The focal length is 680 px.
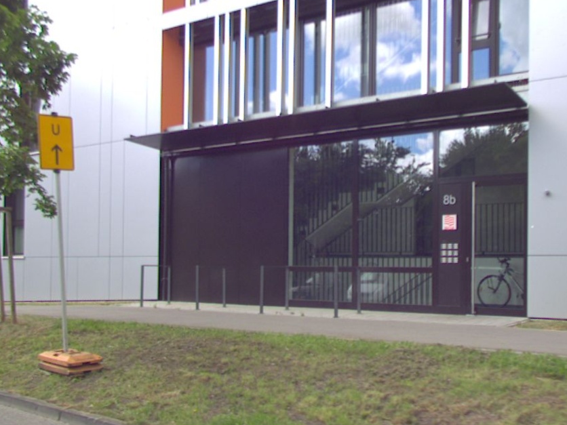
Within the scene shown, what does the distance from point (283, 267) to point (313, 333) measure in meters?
5.55

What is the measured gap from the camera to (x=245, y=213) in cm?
1456

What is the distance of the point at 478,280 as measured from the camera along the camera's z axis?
11.5 meters

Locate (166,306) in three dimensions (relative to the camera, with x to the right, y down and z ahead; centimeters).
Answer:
(-229, 179, 1324)

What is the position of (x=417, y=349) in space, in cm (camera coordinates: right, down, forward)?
(144, 143, 714)

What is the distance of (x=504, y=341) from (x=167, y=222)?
33.0 feet

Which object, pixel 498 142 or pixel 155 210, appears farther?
pixel 155 210

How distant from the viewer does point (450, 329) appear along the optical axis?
28.4 ft

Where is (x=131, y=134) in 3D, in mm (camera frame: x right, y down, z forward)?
(-3322, -1662, 15066)

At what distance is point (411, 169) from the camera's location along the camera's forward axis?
14190 millimetres

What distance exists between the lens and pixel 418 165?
1420 centimetres

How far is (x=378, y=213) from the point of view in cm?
1755

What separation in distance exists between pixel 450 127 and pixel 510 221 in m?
4.01

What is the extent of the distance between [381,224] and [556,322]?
27.1ft

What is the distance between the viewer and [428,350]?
7.05 meters

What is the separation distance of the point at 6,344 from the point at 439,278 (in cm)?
895

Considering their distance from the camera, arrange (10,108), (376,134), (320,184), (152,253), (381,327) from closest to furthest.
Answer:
(381,327)
(10,108)
(376,134)
(152,253)
(320,184)

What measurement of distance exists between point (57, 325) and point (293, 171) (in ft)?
19.8

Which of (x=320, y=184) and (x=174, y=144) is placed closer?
(x=174, y=144)

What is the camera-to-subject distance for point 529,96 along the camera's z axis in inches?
437

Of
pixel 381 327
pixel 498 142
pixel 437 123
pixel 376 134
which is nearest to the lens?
pixel 381 327

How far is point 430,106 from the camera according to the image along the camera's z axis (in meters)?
11.7

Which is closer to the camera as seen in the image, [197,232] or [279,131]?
[279,131]
